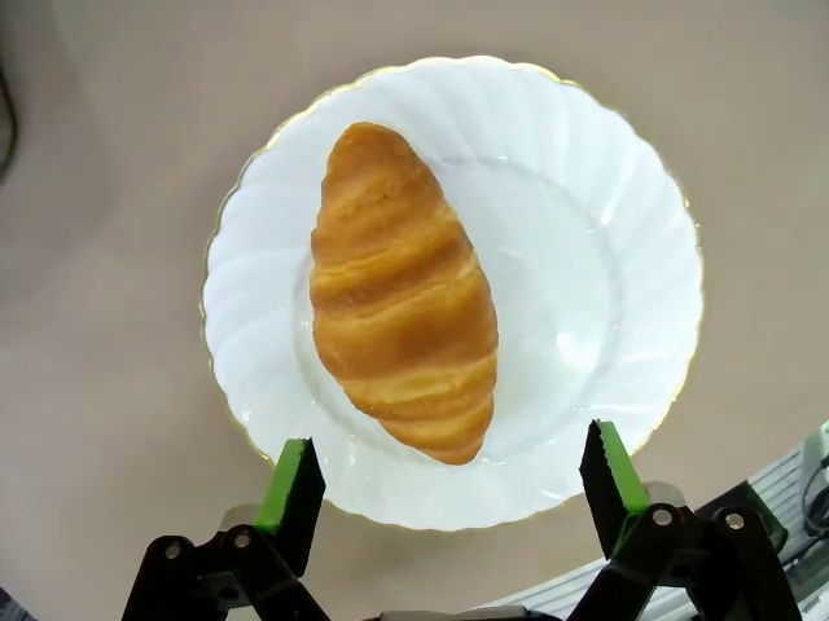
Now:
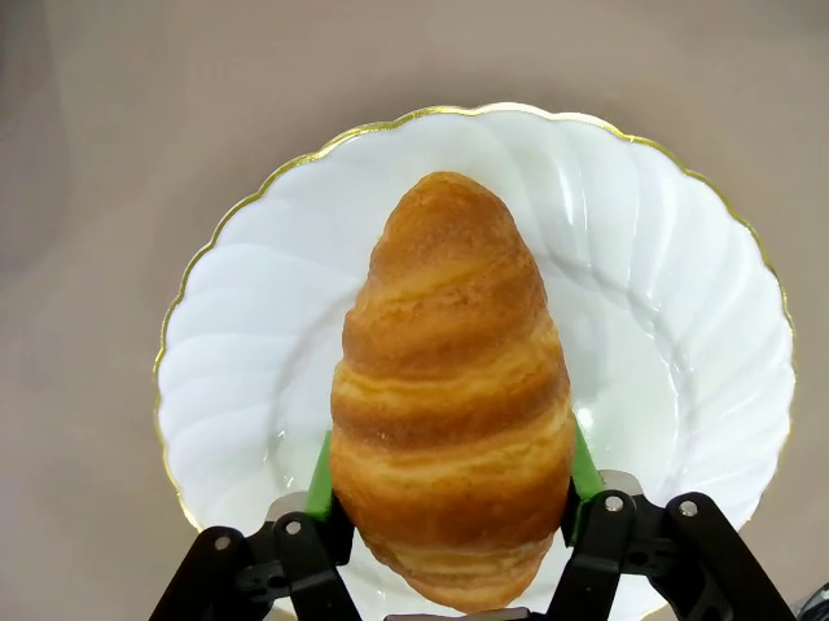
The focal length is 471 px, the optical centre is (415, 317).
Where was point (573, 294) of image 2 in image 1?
[498, 182]
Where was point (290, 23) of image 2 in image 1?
[269, 28]
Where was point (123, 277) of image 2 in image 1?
[162, 234]
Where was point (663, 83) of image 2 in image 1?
[543, 26]
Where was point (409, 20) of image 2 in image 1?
[354, 13]
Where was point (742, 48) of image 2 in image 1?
out of view
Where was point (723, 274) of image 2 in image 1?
[611, 153]
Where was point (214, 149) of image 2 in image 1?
[226, 124]
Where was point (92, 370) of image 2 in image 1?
[139, 319]
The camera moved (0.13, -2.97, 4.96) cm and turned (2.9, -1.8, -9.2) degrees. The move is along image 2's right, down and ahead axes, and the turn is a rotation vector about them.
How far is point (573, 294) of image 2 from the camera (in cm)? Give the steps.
Same point in image 1: (498, 182)
Lens distortion: small
With the camera's turn undone = (498, 182) rotated by (-2.9, 1.8, 9.2) degrees = (531, 223)
Parallax in y = 223 - 294 = -71 px
Pixels from centre = 223 - 317 = -94 px
Depth = (focal length * move down - pixels from centre * move ahead) / parallax = (471 * (-2.97) - (-94) * 4.96) / (-71) = (-1398.87 - (-466.24)) / (-71) = -932.63 / (-71) = 13.1 cm
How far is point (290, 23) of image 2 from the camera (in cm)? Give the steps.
Same point in image 1: (269, 28)
Lens distortion: too large to triangulate
Estimated depth: about 11.1 cm
